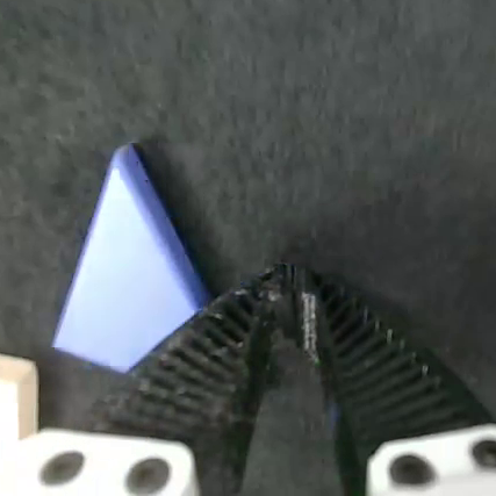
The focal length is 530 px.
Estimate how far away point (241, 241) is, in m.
0.113
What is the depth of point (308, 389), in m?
0.126
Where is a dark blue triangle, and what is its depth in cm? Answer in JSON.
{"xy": [130, 271], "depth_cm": 11.4}
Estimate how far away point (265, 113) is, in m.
0.104
